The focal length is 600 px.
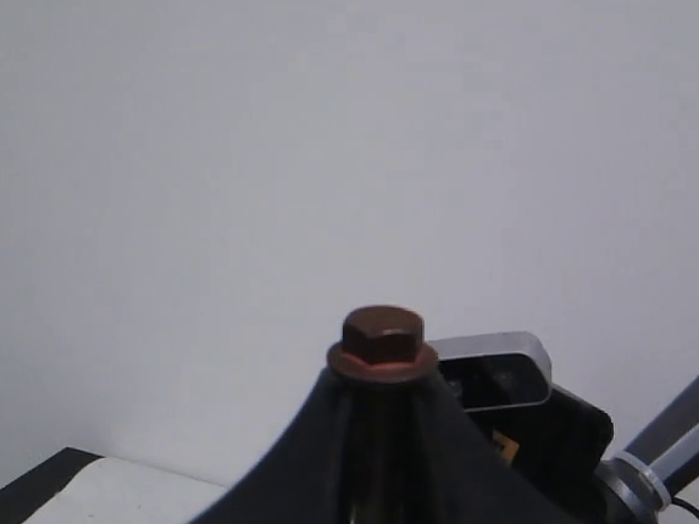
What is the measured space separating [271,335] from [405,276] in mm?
181

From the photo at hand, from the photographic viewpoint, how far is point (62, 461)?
80.7cm

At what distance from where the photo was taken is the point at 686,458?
315mm

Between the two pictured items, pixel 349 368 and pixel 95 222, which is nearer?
pixel 349 368

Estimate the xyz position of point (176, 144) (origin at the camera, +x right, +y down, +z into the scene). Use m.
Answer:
(-0.194, -0.133, 0.681)

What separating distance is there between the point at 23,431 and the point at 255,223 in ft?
1.493

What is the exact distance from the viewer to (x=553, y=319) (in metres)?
0.638

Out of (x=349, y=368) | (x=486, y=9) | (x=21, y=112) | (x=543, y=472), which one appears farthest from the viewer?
(x=21, y=112)

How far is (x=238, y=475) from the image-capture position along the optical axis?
0.788 metres

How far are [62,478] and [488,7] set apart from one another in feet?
2.401

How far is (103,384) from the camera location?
79.4 cm

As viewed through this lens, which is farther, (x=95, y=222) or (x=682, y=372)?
(x=95, y=222)

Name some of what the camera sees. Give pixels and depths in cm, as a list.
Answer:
- bolt (381, 341): 10.2 cm

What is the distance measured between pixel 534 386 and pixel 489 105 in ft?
1.359

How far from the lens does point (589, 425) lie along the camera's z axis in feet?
0.909

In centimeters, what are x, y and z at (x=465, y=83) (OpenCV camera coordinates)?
(11.5, -17.8, 59.2)

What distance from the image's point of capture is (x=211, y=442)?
0.783 meters

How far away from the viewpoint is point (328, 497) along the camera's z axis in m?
0.074
